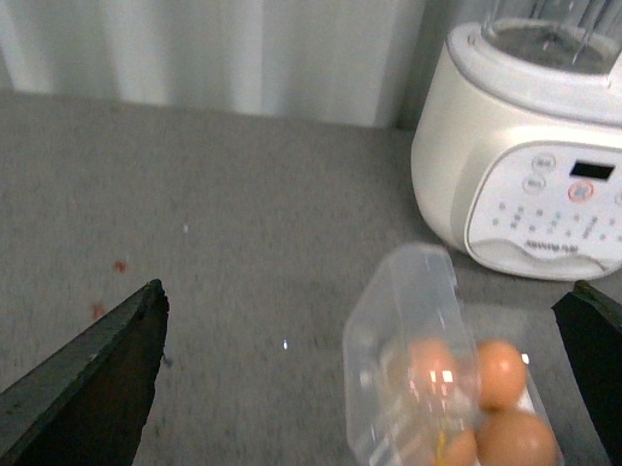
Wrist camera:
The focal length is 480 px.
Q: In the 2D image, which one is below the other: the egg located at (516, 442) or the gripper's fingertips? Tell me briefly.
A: In the 2D image, the egg located at (516, 442) is below the gripper's fingertips.
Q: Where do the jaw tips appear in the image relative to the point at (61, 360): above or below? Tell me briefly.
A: In the image, the jaw tips are above the point at (61, 360).
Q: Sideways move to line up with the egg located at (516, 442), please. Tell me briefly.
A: My estimate is 9.9 cm right.
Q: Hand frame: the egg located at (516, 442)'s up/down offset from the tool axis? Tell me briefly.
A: 17.7 cm down in the tool frame.
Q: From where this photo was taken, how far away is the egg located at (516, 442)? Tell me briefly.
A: Its depth is about 26.0 cm.
